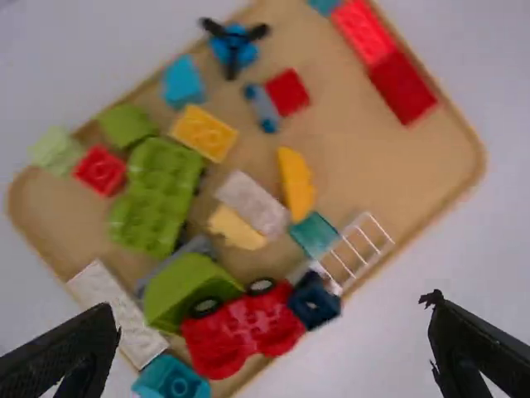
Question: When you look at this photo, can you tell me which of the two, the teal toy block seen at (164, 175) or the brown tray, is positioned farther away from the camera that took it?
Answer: The brown tray

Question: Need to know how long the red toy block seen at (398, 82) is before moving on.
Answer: 6.0 cm

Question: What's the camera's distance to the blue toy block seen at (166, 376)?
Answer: 26.5 cm

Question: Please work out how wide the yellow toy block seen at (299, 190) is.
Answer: 2.4 cm

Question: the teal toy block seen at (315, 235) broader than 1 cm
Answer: Yes

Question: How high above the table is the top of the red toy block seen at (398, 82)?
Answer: 2.5 cm

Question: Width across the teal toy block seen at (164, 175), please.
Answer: 5.3 cm

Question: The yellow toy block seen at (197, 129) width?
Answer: 3.1 cm

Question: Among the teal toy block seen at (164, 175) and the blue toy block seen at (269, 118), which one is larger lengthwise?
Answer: The teal toy block

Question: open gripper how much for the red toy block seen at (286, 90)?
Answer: 2.9 cm

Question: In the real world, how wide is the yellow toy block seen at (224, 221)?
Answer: 2.4 cm

